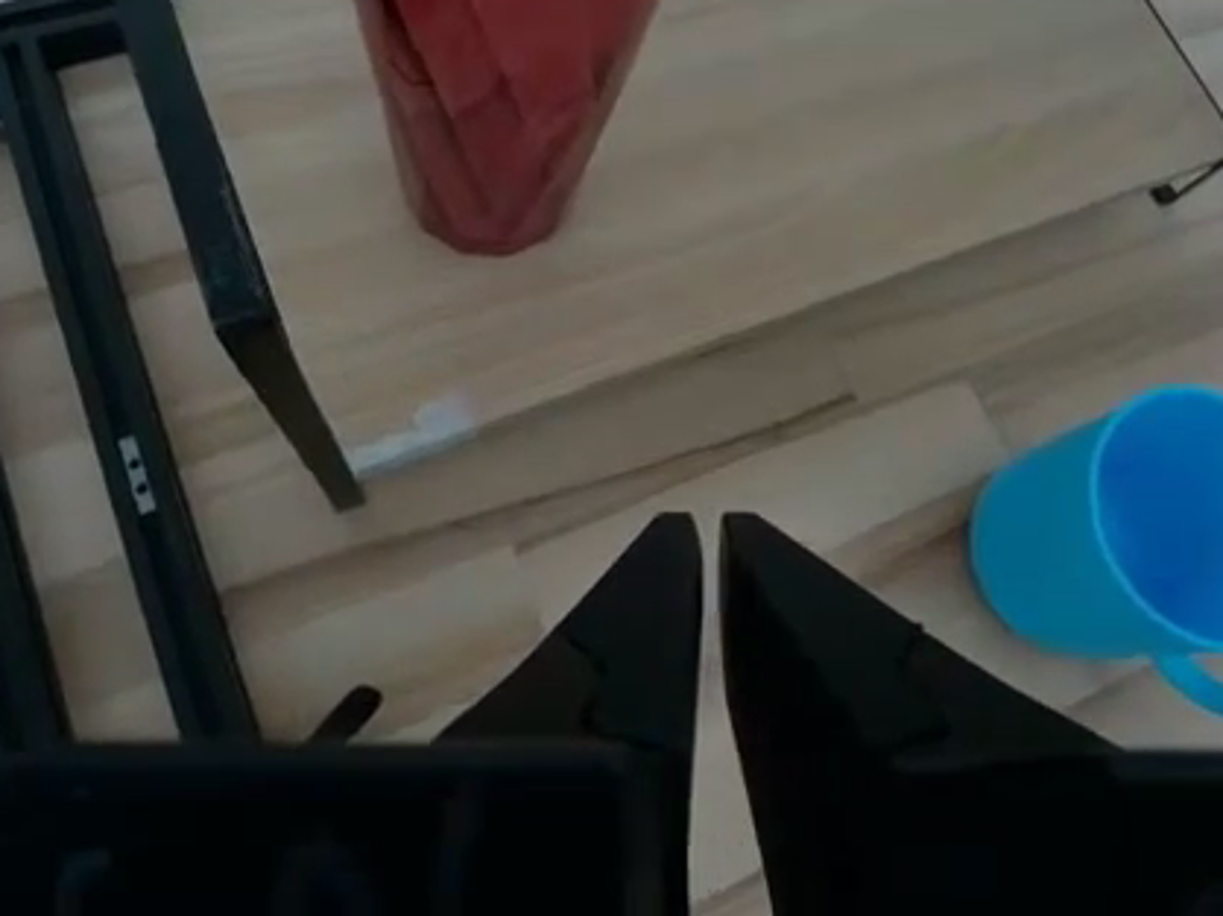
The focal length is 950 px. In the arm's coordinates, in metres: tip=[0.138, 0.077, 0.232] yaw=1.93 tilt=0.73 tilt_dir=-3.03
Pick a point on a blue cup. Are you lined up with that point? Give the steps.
Blue cup: at (1154, 531)
Going straight down, the gripper lands at: (509, 689)
Offset right in the image ≈ 0.244 m
Offset up in the image ≈ 0.059 m
Image right, in the arm's axes = (cos(yaw), sin(yaw)) = (cos(1.93), sin(1.93)) = (-0.352, 0.936)
Image up, in the arm's axes = (-sin(yaw), cos(yaw)) = (-0.936, -0.352)
Move = offset right × image right + offset up × image up = 0.244 × (-0.352, 0.936) + 0.059 × (-0.936, -0.352) = (-0.141, 0.208) m
New position = tip + move = (0.138, 0.077) + (-0.141, 0.208) = (-0.003, 0.285) m
Distance to move = √((-0.141)² + 0.208²) = 0.251 m
Lined up (within 0.02 m)? 0.251 ≥ 0.02, so no
